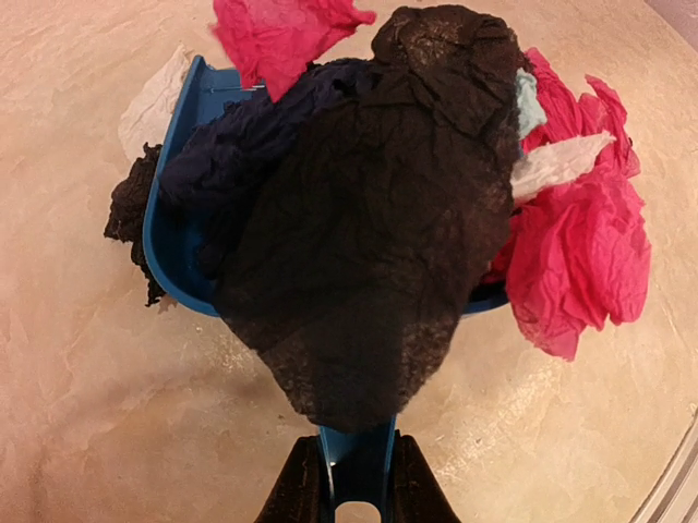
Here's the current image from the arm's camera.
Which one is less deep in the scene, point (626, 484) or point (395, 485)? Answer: point (395, 485)
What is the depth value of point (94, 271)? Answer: 5.6 in
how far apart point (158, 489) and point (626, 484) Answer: 8.2 in
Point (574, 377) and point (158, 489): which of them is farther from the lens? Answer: point (574, 377)
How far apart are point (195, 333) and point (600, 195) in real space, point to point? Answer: 5.5 in
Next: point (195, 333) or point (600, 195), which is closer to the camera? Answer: point (600, 195)
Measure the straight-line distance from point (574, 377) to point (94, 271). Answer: 8.5 in
